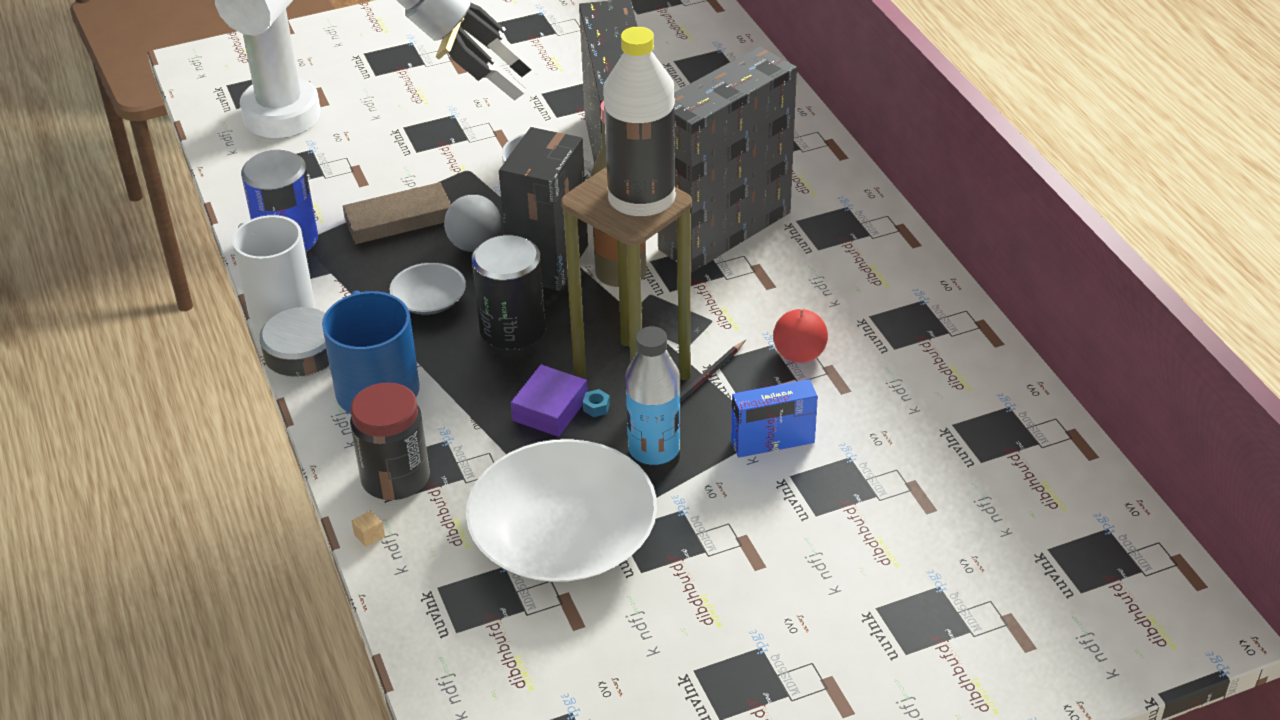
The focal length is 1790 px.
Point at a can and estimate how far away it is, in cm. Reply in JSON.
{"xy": [509, 292], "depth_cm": 192.5}
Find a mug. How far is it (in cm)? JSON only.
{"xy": [366, 329], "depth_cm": 194.3}
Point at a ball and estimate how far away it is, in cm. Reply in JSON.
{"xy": [472, 222], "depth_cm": 206.9}
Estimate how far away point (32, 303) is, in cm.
339.3
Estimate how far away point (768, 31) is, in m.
2.437
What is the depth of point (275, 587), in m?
2.863
